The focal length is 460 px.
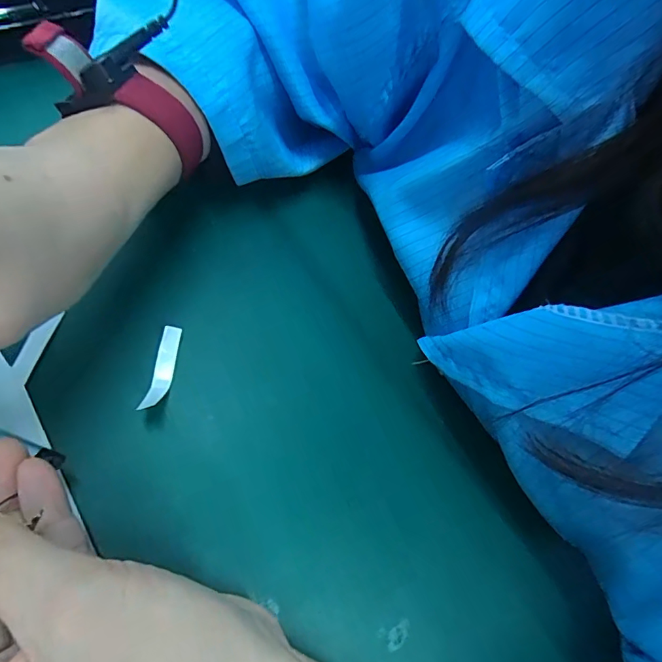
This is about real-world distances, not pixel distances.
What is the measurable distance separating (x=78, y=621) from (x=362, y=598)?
4.71 inches

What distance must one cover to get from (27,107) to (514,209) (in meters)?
0.320

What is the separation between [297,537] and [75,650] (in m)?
0.109

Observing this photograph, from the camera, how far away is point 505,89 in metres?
0.176

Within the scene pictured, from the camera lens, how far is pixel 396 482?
0.219 metres

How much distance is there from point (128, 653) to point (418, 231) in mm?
189

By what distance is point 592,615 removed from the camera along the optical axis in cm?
20.7

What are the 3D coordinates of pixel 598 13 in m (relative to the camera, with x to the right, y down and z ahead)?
(0.084, -0.100, 0.145)

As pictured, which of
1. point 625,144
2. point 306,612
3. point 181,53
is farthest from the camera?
point 181,53

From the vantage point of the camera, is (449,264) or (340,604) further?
(449,264)

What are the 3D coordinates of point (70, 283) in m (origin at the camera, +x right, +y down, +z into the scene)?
(-0.088, -0.016, 0.157)

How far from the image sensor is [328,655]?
0.174 m

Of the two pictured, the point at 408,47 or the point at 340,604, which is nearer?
the point at 340,604

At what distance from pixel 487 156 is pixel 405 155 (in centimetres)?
6.6

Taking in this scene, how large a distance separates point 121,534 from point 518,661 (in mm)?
172

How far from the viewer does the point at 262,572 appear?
0.188 metres

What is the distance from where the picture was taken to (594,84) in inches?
6.16

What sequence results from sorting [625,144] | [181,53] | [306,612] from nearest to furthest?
[625,144]
[306,612]
[181,53]

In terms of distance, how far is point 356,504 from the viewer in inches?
8.35

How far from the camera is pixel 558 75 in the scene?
0.514 feet

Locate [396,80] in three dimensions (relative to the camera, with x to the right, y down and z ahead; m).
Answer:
(0.032, -0.122, 0.225)

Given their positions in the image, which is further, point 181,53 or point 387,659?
point 181,53

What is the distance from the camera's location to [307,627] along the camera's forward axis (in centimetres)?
17.8
